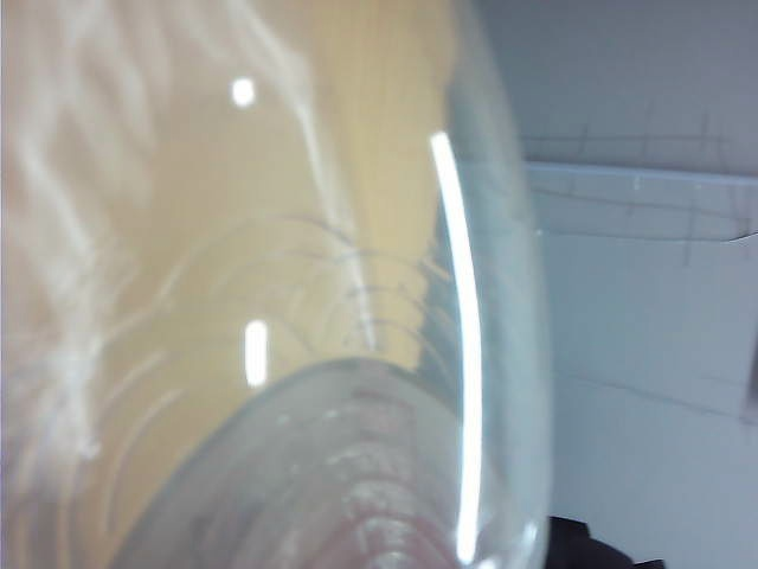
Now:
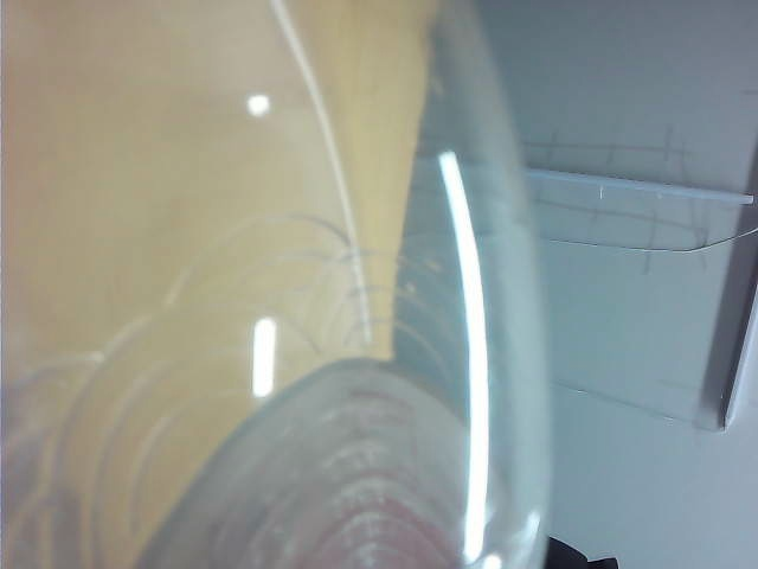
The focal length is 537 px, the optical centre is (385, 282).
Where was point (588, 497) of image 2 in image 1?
[631, 496]
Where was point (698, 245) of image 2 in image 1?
[739, 235]
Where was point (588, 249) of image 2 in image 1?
[623, 243]
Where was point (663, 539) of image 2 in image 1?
[711, 538]
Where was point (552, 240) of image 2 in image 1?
[586, 234]
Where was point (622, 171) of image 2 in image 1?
[657, 161]
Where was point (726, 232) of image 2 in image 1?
out of view
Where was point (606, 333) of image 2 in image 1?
[646, 328]
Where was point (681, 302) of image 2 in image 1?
[723, 295]
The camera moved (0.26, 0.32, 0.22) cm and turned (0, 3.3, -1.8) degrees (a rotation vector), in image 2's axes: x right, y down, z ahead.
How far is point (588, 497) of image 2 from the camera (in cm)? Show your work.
In image 1: (631, 496)
Lens distortion: small
Corrected for the turn = (631, 496) rotated by (0, -3.3, 1.8) degrees = (588, 498)
Shift in y = 498 − 497 = 1 px, too small to triangulate
Depth by eye ≈ 160.2 cm
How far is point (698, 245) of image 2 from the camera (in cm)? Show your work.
In image 1: (739, 235)
Lens distortion: small
Corrected for the turn = (739, 235) rotated by (0, -3.3, 1.8) degrees = (697, 247)
Shift in y = 247 − 245 = 2 px, too small to triangulate
Depth by eye ≈ 149.0 cm
